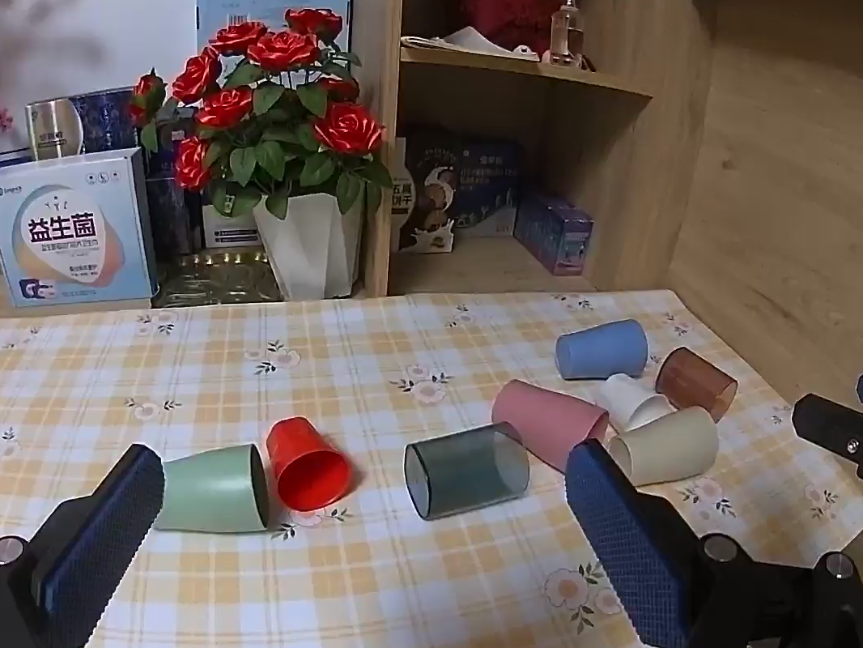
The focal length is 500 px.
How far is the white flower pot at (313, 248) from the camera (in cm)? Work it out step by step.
True size ≈ 13.6 cm
Opposite edges: (267, 252), (359, 242)
Size in the image = √((359 - 267)² + (252 - 242)²) = 93 px
Distance = focal length × true size / size in the image = 500 × 13.6 / 93 = 73.1 cm
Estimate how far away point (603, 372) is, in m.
0.552
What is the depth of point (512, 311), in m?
0.724
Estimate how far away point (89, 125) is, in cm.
71.7
